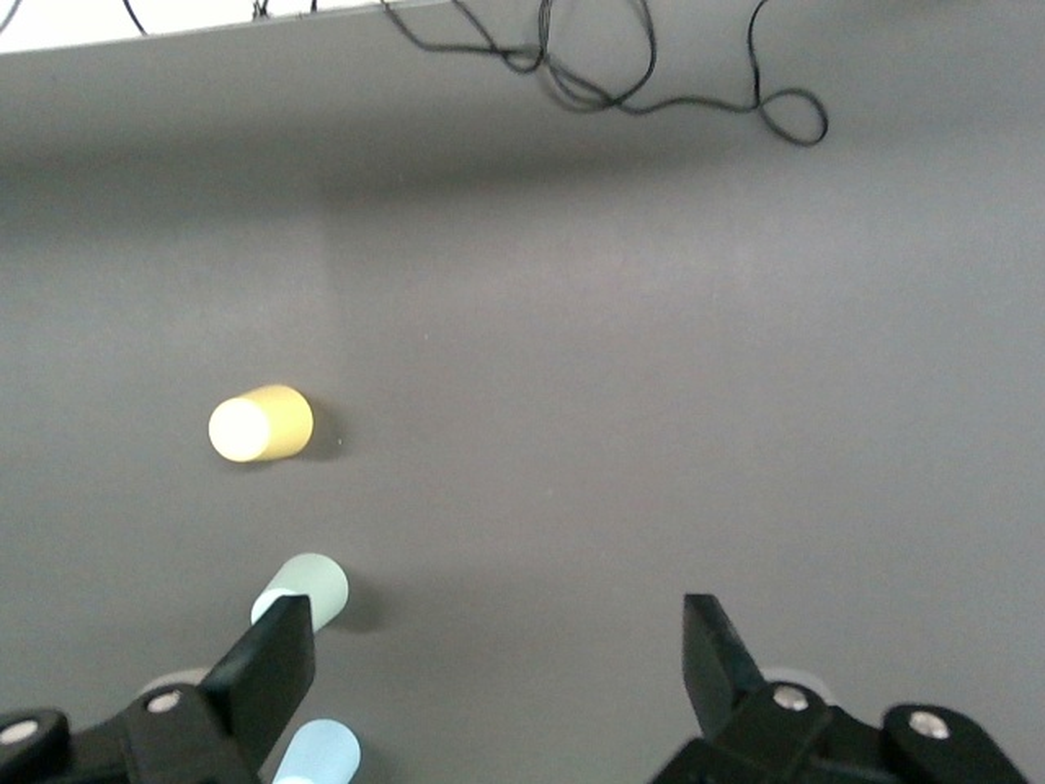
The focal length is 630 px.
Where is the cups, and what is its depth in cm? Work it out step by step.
Location: (260, 427)
Edge pixels: (208, 433), (312, 416)
Size in the image = √((312 - 208)² + (433 - 416)²) = 105 px
True size ≈ 10.3 cm
Depth = focal length · true size / size in the image = 630 · 10.3 / 105 = 61.8 cm
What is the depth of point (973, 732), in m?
0.094
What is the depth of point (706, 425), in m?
0.655
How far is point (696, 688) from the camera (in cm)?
13.5
